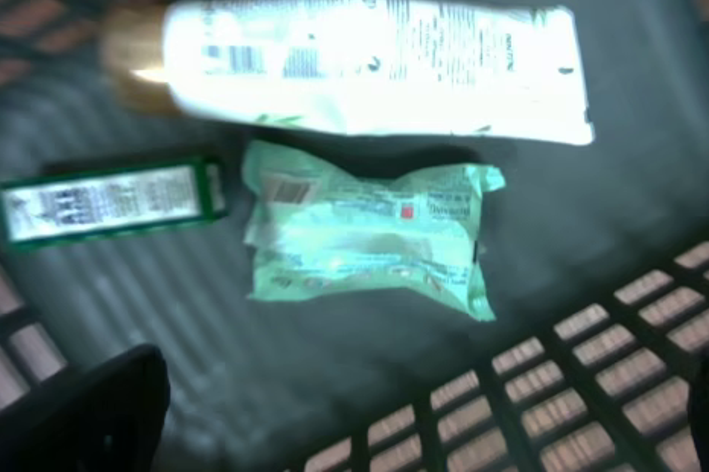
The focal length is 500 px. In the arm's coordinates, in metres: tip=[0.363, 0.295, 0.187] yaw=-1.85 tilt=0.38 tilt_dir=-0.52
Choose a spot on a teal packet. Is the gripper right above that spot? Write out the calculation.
Teal packet: pixel (347, 233)
Going straight down, the gripper lands at: (392, 247)
Error right in the picture ≈ -0.020 m
Error up in the picture ≈ 0.006 m
Picture right, in the arm's axes = (cos(yaw), sin(yaw)) = (cos(-1.85), sin(-1.85)) = (-0.276, -0.961)
Picture up, in the arm's axes = (-sin(yaw), cos(yaw)) = (0.961, -0.276)
Move = error right × picture right + error up × picture up = -0.020 × (-0.276, -0.961) + 0.006 × (0.961, -0.276) = (0.011, 0.018) m
Goal = tip + move = (0.363, 0.295) + (0.011, 0.018) = (0.374, 0.313) m
Distance to move = √(0.011² + 0.018²) = 0.021 m
Lined up (within 0.02 m)? 0.021 ≥ 0.02, so no
